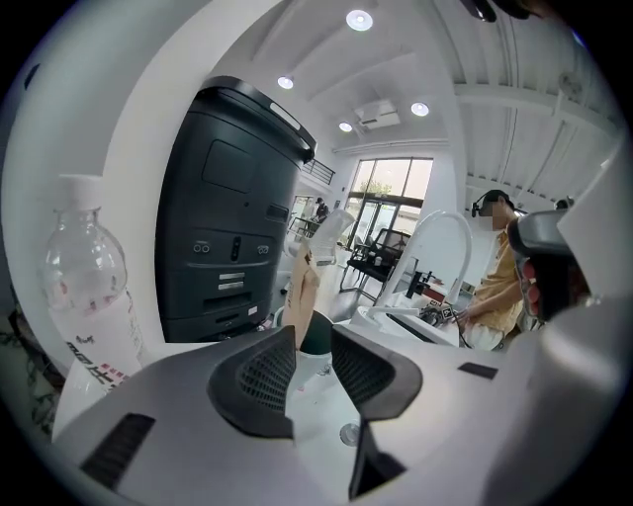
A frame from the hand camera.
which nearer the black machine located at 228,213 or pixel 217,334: the black machine located at 228,213
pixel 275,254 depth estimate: 64 centimeters
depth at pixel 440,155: 339 centimeters
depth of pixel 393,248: 174 centimeters
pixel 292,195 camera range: 60 centimeters
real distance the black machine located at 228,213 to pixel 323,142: 669 centimeters
